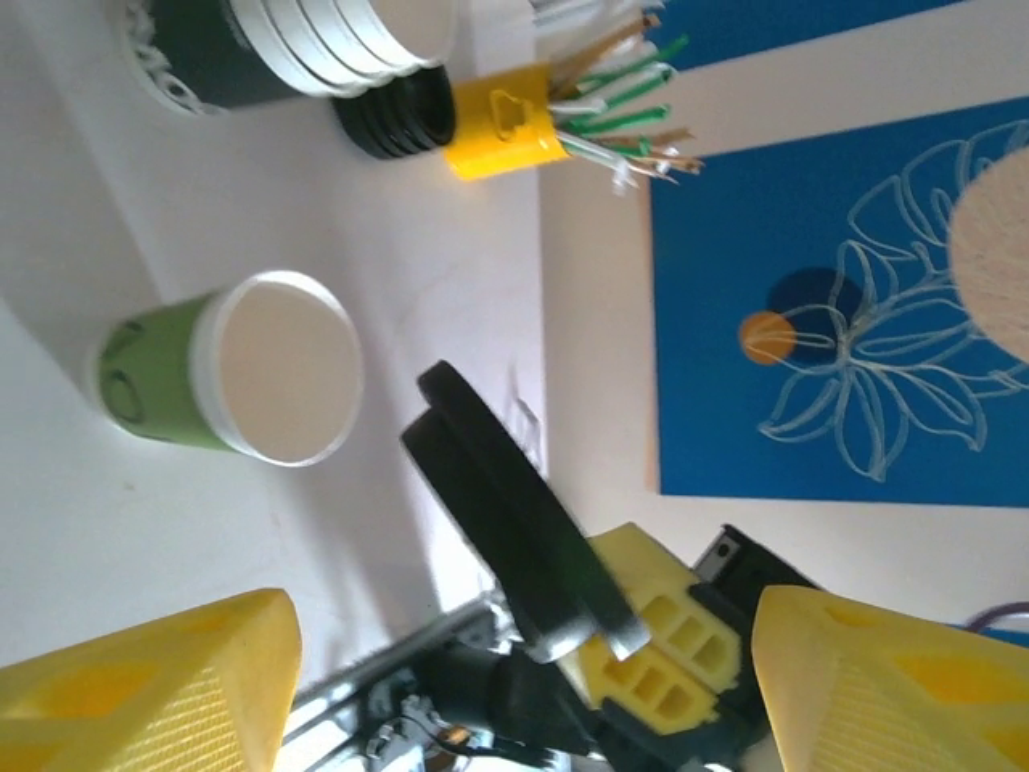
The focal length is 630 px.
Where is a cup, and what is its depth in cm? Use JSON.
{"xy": [248, 369], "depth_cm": 26.1}
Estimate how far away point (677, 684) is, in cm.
19.4
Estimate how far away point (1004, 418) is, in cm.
64.6
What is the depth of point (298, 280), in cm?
28.8
